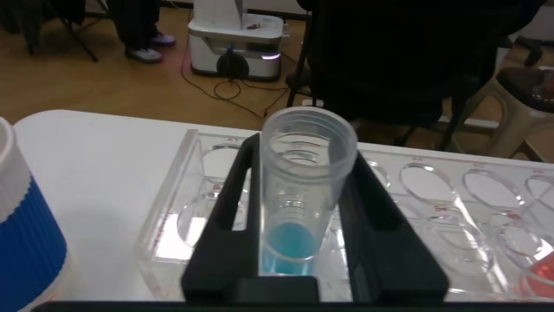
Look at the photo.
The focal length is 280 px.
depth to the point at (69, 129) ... 25.8 centimetres
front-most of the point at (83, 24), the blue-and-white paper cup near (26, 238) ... The blue-and-white paper cup near (26, 238)
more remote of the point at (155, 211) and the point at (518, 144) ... The point at (518, 144)
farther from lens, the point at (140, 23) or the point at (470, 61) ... The point at (140, 23)
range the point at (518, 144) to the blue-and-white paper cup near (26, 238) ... 135.6 centimetres
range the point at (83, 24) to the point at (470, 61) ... 263.9 centimetres
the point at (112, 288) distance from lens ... 16.0 centimetres
